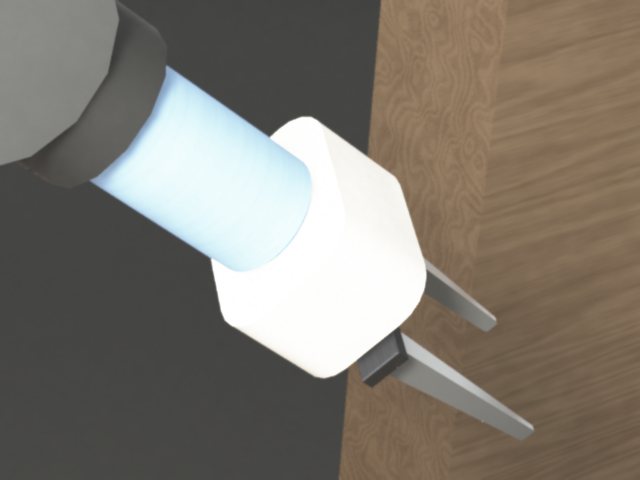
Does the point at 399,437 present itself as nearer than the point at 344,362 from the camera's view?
No

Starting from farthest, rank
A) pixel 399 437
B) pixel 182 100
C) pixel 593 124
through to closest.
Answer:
pixel 399 437 > pixel 593 124 > pixel 182 100

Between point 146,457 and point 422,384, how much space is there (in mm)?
1656

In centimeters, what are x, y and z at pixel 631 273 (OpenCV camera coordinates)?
(24.9, 2.7, 160.6)

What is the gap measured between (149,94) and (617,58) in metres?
0.884

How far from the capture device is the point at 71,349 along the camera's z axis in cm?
252.0

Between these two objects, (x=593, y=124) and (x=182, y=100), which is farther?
(x=593, y=124)

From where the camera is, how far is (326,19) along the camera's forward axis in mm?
3374

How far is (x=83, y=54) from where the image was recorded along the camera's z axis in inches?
24.03

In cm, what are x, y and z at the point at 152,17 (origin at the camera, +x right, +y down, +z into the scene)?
(-27.8, -36.9, 333.7)

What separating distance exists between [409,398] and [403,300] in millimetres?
933

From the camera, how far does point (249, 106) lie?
309.5cm

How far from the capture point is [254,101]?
122.43 inches

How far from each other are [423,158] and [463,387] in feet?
2.611

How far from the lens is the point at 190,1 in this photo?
3.399 m

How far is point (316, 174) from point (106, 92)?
0.100 m

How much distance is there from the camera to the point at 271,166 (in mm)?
677

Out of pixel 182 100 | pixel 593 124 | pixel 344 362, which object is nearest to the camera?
pixel 182 100

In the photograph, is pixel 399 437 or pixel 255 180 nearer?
pixel 255 180

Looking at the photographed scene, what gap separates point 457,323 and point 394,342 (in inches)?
33.09

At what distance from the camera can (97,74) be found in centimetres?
61.7

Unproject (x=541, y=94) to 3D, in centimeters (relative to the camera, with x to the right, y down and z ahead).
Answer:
(15.9, -10.4, 144.4)

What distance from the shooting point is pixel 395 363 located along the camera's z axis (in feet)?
2.279
